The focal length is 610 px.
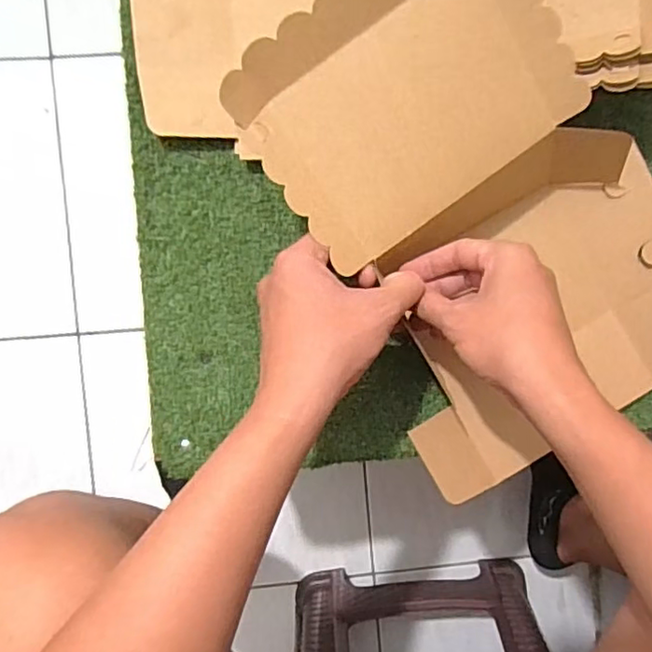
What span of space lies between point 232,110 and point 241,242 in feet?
0.444

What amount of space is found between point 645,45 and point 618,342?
0.748 ft

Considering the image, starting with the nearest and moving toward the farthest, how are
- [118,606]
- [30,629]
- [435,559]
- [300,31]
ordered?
[118,606]
[30,629]
[300,31]
[435,559]

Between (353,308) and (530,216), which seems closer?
(353,308)

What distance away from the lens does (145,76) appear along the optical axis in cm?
51.6

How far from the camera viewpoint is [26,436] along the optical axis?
0.968 metres

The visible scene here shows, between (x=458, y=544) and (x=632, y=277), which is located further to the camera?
(x=458, y=544)

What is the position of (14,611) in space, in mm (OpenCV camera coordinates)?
(-174, 163, 362)

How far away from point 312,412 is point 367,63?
0.232 metres

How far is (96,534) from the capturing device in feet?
1.324

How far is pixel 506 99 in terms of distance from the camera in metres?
0.421

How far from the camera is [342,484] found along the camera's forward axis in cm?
91.9

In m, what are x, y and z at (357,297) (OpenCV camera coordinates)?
(0.022, -0.017, 0.385)

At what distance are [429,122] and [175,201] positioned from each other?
0.717 feet

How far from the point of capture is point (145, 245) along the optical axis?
525mm

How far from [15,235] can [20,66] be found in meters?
0.243

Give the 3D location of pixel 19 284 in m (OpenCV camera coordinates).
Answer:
(-0.449, -0.058, 0.992)

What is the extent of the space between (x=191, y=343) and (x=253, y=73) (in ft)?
0.711

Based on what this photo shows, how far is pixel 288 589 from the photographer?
3.036ft

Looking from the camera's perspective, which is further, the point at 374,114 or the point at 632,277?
the point at 632,277

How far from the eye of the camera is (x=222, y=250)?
51.9 cm

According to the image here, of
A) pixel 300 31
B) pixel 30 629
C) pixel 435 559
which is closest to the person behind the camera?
pixel 30 629

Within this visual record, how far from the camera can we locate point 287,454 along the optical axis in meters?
0.348
